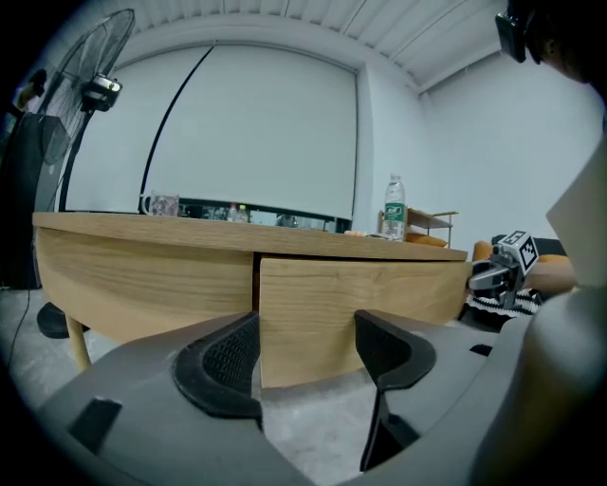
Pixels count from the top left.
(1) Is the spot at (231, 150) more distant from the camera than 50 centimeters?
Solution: Yes.
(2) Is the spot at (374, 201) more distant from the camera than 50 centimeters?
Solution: Yes.
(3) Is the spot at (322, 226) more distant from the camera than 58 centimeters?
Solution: Yes.
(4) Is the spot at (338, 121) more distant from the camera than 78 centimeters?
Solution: Yes.
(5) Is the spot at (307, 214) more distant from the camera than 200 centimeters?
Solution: No.
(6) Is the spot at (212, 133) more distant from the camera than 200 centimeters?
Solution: No.
